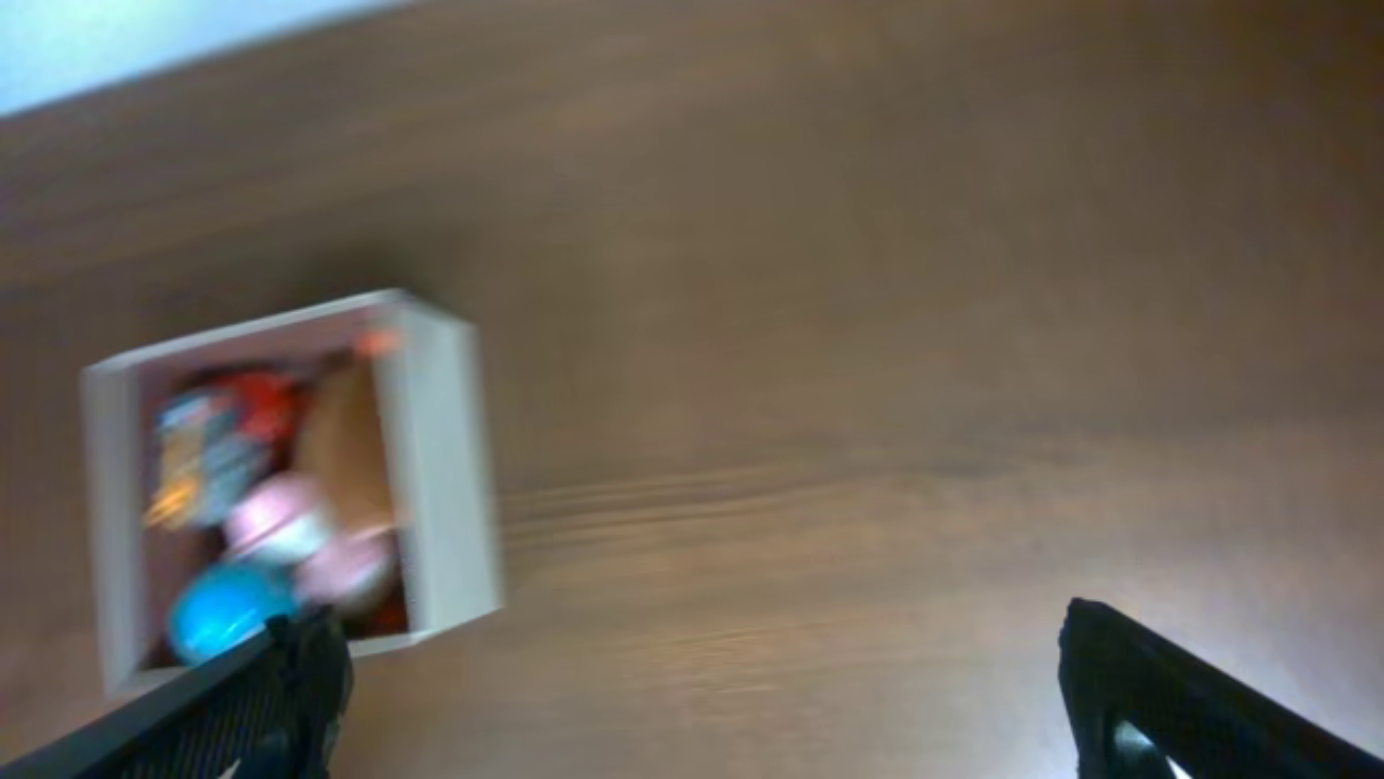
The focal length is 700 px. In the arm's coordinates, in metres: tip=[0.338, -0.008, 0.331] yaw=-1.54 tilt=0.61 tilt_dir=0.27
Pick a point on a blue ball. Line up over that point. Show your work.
Blue ball: at (238, 593)
Spot straight below the gripper: (778, 535)
Gap right in the picture ≈ -0.297 m
Gap up in the picture ≈ -0.034 m
Picture right, in the arm's axes = (cos(yaw), sin(yaw)) = (cos(-1.54), sin(-1.54)) = (0.031, -1.000)
Picture up, in the arm's axes = (-sin(yaw), cos(yaw)) = (1.000, 0.031)
Move = gap right * picture right + gap up * picture up = -0.297 * (0.031, -1.000) + (-0.034) * (1.000, 0.031) = (-0.043, 0.296) m
Target = tip + move = (0.338, -0.008) + (-0.043, 0.296) = (0.295, 0.288) m
Distance to move = sqrt((-0.043)^2 + 0.296^2) = 0.299 m
Lined up before the move (within 0.02 m)? 0.299 >= 0.02, so no
